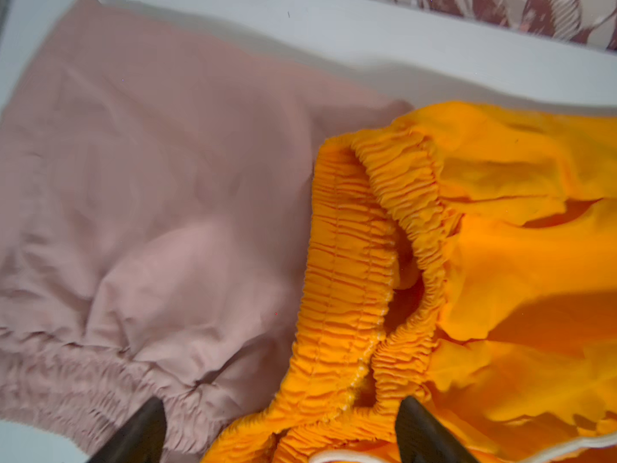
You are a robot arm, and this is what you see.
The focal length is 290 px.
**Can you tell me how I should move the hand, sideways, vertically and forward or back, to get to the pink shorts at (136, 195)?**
3.2 inches left, 1.4 inches up, 4.2 inches forward

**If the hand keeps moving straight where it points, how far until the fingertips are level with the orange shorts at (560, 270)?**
roughly 3.8 inches

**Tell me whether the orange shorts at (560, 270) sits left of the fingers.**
no

